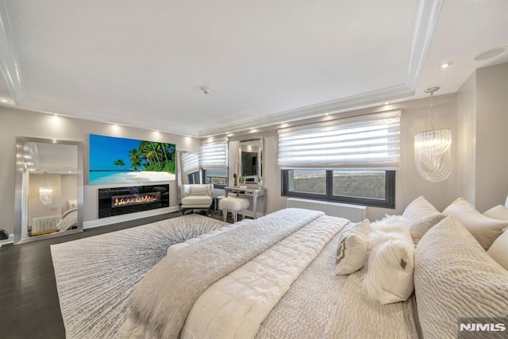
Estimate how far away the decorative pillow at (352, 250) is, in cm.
123.8
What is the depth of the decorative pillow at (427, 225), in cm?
128.1
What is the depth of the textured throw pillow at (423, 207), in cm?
172.9
